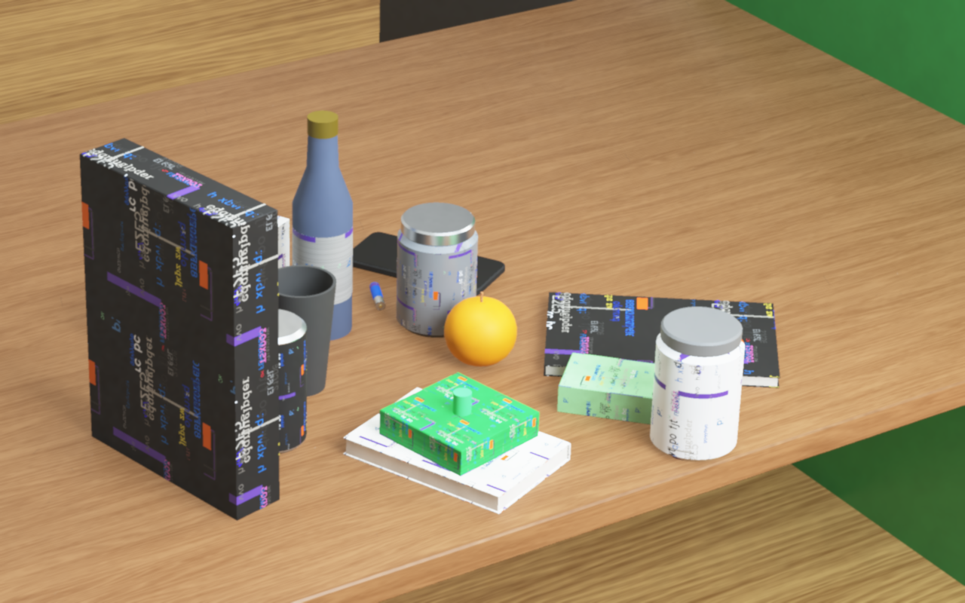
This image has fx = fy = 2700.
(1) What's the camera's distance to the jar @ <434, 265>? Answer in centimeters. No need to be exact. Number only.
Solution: 267
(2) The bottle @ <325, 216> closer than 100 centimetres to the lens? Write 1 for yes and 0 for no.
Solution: 0
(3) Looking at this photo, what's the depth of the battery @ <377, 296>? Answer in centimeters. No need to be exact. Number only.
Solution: 276
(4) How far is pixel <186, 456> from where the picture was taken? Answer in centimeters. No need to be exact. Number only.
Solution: 242
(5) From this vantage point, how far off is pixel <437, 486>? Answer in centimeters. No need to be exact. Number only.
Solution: 245
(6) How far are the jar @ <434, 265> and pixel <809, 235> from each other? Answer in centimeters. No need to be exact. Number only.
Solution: 49
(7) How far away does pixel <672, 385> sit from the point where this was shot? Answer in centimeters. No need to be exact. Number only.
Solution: 248
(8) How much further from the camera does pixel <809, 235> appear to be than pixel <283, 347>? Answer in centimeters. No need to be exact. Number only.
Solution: 50
